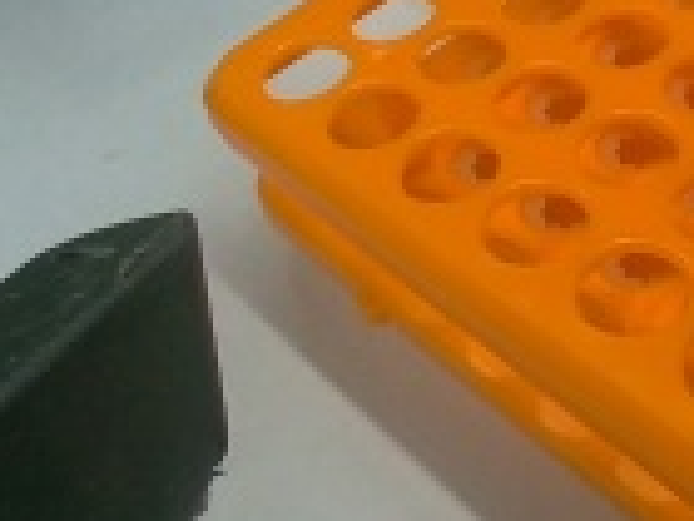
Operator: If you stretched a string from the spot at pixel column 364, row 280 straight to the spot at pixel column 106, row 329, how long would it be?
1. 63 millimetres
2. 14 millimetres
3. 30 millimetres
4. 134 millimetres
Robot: 4
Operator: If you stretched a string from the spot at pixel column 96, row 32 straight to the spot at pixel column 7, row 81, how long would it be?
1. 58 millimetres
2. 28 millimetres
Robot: 2
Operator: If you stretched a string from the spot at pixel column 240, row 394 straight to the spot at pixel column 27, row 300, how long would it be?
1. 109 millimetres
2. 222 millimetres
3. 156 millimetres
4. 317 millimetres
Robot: 3
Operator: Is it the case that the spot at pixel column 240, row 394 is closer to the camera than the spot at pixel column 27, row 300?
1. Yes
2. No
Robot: 2
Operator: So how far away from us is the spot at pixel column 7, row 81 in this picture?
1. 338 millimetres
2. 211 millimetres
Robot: 1
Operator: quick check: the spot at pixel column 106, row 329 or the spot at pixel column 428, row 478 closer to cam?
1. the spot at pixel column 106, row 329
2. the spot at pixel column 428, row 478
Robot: 1
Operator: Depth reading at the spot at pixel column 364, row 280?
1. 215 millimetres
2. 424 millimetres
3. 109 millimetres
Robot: 1
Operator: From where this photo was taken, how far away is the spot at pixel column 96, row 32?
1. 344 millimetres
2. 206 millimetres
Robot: 1
